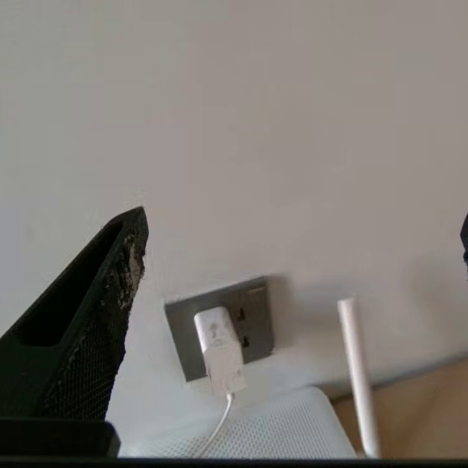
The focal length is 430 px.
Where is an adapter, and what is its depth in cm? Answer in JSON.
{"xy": [219, 345], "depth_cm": 33.1}
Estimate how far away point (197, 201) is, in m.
0.320
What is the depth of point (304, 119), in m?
0.317
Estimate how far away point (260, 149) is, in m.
0.317
